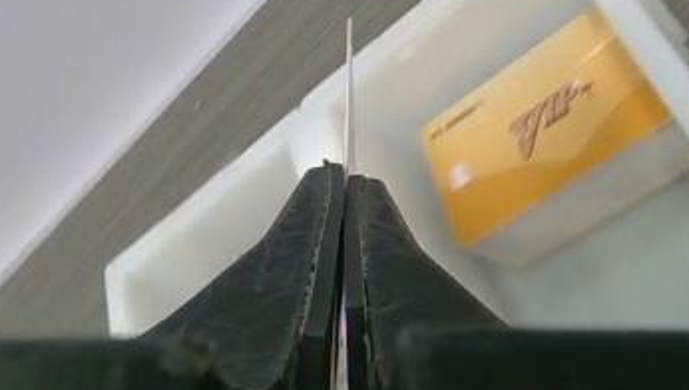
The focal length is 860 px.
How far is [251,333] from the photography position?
3.27 inches

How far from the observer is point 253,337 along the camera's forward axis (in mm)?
82

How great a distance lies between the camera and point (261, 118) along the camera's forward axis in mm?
463

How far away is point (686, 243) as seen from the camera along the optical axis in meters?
0.289

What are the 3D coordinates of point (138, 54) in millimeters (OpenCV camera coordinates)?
(-123, -84, 510)

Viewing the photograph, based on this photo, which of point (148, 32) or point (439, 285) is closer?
point (439, 285)

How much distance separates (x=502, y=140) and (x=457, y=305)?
213 millimetres

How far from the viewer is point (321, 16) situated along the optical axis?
0.453 m

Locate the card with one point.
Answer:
(349,98)

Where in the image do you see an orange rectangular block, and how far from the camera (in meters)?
(544, 134), 0.288 meters

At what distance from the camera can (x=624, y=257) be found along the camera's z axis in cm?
30.2

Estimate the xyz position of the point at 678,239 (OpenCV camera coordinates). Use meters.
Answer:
(0.112, 0.015, 0.291)

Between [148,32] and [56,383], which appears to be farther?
[148,32]

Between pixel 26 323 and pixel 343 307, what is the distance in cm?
49.4

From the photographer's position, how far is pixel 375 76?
1.029 feet

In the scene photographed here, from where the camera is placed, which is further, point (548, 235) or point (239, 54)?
point (239, 54)

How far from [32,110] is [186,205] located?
0.712ft

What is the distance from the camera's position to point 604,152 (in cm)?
27.7

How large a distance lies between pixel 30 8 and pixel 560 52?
305mm
